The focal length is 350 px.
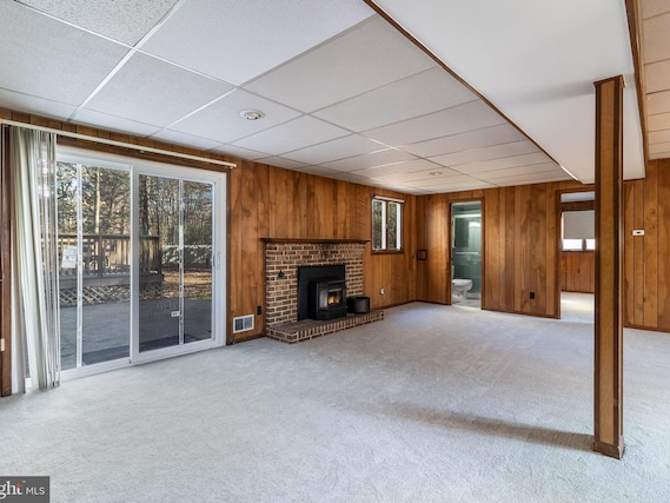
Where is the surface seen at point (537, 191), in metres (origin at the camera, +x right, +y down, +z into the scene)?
(3.59, -1.06, 6.10)

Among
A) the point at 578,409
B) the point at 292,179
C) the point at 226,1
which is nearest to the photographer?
the point at 226,1

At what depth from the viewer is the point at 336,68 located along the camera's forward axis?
7.32 ft

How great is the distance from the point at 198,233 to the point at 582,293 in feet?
30.7

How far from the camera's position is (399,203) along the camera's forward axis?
24.2 feet

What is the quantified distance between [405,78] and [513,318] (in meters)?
5.01

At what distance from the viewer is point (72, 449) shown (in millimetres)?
2197

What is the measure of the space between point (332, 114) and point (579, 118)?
2.01 m

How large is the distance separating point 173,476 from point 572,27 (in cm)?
305

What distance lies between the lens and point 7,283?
3.03 meters

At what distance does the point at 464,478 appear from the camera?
6.09 feet

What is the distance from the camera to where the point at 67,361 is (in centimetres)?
367

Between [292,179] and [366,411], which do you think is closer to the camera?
[366,411]

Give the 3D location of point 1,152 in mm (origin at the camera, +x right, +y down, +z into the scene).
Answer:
(-2759, -820, 2989)

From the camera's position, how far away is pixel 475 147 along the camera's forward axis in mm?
3914

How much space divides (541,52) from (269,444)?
2765 mm

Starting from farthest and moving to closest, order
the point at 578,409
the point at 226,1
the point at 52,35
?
the point at 578,409 → the point at 52,35 → the point at 226,1

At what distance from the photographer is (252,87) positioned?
2530 mm

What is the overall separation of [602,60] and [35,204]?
4.28 m

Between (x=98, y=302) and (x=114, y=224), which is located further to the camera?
(x=98, y=302)

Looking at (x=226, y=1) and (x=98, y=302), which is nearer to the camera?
(x=226, y=1)

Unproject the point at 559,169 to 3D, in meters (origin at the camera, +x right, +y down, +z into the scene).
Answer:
(3.21, -1.17, 4.90)

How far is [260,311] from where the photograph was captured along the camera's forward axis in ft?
15.9
